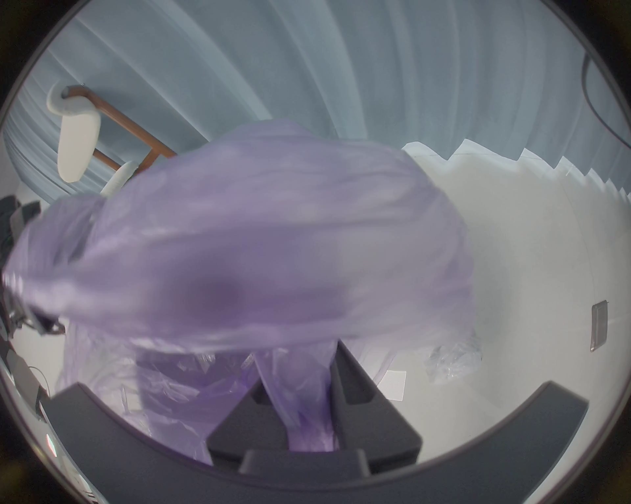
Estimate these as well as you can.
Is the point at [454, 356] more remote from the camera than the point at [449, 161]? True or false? False.
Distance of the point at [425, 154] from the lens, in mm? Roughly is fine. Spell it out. Three hundred seventy-seven millimetres.
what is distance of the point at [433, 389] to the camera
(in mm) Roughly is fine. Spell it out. Two hundred twelve millimetres.
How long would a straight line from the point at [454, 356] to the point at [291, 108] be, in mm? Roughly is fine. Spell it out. Five hundred sixty-three millimetres.
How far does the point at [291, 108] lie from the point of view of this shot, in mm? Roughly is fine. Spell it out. Three hundred five millimetres.
